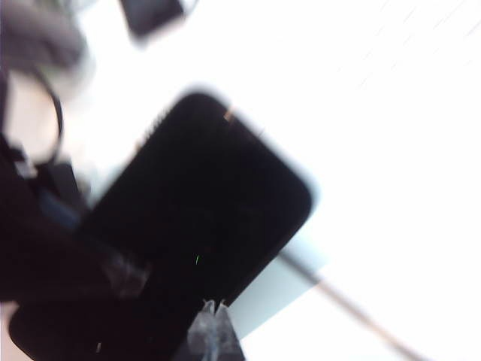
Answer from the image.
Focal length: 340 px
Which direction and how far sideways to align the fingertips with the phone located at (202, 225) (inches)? left 0.8 inches
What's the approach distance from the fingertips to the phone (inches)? approximately 4.2 inches
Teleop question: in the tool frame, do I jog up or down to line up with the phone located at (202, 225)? down
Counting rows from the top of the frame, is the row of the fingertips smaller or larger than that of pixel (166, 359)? smaller
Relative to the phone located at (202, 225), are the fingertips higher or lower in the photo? lower
